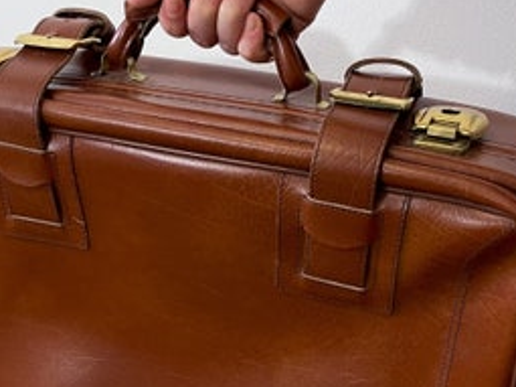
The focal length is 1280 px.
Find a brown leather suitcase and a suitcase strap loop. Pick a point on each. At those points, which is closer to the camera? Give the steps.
Brown leather suitcase: at (227, 319), depth ~ 79.0 cm
Suitcase strap loop: at (353, 171), depth ~ 70.8 cm
Depths: 70.8 < 79.0
Closer to the camera: suitcase strap loop
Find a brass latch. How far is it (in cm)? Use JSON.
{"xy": [448, 128], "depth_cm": 71.5}
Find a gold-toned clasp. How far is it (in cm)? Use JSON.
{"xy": [57, 41], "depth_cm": 80.0}
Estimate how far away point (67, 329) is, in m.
0.846
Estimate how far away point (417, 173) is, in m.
0.704
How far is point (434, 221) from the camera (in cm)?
70.9
